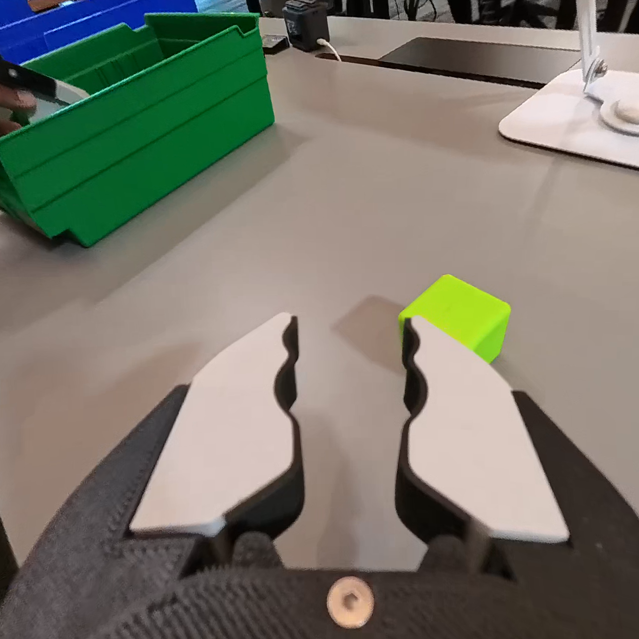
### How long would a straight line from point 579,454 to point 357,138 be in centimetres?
41.2 cm

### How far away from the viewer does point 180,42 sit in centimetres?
50.9 cm

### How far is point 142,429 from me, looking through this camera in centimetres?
8.4 cm

